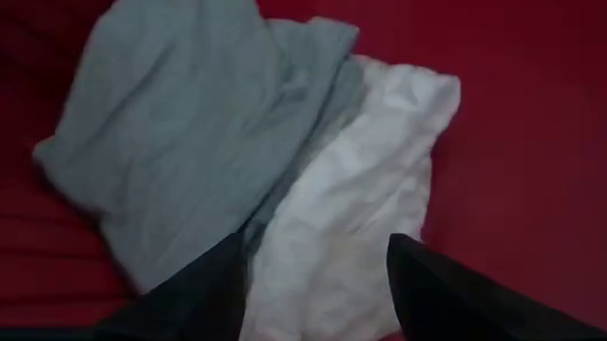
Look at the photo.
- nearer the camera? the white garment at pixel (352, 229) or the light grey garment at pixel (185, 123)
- Depth-wise, of the white garment at pixel (352, 229) and the light grey garment at pixel (185, 123), the nearer is the white garment.
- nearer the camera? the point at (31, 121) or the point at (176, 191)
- Depth-wise, of the point at (31, 121) and the point at (176, 191), the nearer is the point at (176, 191).
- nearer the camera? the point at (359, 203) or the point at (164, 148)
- Depth-wise, of the point at (359, 203) and the point at (164, 148), the nearer is the point at (359, 203).
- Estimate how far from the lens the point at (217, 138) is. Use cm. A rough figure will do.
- The estimated depth of the point at (217, 138) from the camera is 24 centimetres.
